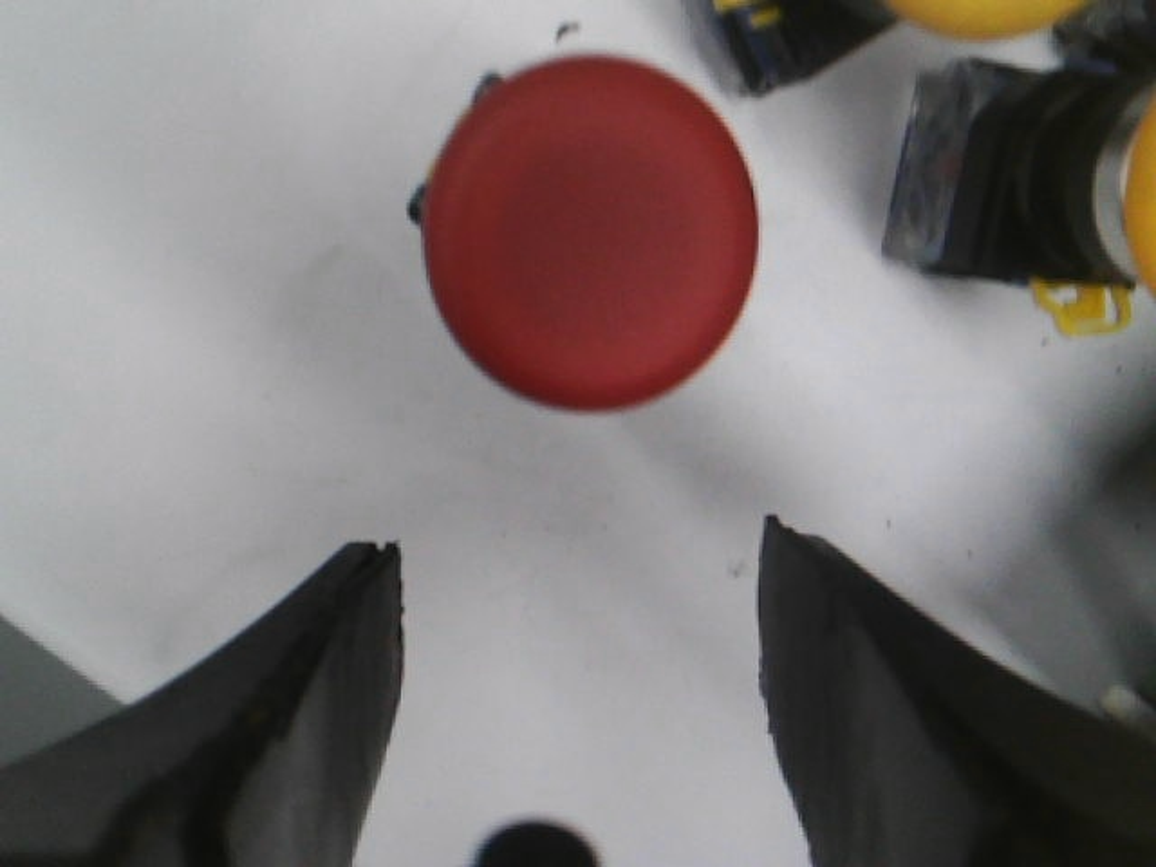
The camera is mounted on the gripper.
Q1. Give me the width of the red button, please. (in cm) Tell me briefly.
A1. Somewhere near 3.8 centimetres.

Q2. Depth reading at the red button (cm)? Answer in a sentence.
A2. The depth is 9.7 centimetres.

